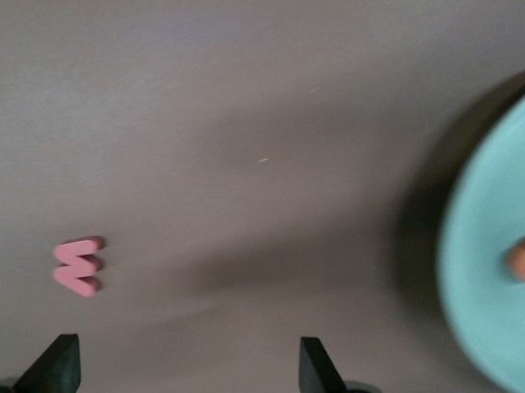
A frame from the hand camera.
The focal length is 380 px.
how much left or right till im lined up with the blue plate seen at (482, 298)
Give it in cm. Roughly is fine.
The lateral offset of the blue plate seen at (482, 298) from the gripper fingertips is 16 cm right.
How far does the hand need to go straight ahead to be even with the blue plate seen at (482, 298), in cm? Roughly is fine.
Projected onto the approach axis, the distance from the fingertips to the blue plate seen at (482, 298) comes to 4 cm.
